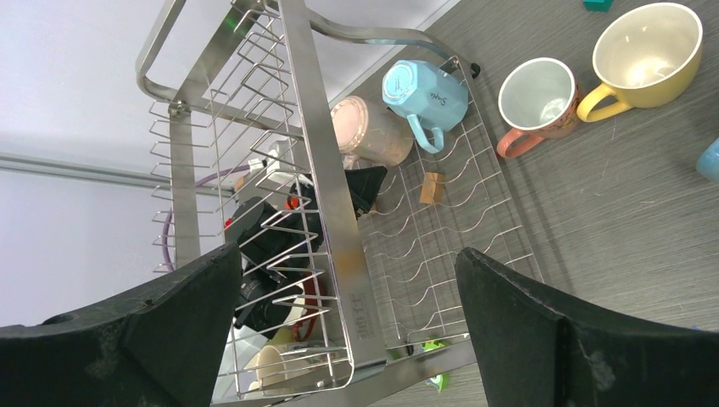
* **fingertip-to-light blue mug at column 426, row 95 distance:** 37.1 cm
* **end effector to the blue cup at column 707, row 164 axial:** 15.0 cm
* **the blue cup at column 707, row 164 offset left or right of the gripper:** right 31.2 cm
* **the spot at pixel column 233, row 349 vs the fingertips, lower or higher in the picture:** lower
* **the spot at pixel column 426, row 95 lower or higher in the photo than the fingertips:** higher
